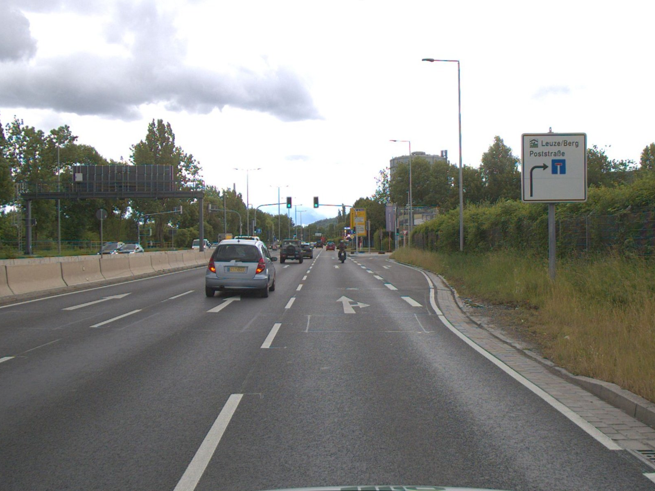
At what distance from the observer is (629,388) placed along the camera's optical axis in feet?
21.0

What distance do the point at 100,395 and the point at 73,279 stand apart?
628 inches

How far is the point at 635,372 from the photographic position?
22.0 feet

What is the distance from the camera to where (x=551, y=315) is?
42.0 feet

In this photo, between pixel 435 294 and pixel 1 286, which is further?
pixel 435 294

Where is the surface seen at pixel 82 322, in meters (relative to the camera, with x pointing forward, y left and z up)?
(12.74, 4.63, -1.38)

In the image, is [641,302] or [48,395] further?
[641,302]

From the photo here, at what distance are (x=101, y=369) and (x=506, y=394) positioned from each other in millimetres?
4771

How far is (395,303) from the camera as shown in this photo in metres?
17.0

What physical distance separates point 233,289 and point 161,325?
5488 mm

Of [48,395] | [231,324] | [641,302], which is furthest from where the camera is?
[231,324]

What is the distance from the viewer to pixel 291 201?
3143 inches

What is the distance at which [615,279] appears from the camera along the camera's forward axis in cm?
1412

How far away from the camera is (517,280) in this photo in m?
19.8

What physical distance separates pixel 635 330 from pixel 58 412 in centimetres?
780

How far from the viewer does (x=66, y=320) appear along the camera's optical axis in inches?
512

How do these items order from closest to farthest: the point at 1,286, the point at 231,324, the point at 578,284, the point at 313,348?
the point at 313,348 → the point at 231,324 → the point at 578,284 → the point at 1,286

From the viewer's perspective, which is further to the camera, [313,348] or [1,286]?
[1,286]

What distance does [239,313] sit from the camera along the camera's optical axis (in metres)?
15.1

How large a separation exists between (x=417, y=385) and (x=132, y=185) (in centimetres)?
5799

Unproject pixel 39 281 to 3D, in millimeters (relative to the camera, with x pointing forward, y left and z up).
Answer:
(19092, 8119, -969)

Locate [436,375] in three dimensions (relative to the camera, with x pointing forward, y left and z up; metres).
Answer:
(7.70, -1.28, -1.44)

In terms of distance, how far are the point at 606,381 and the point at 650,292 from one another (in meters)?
4.80
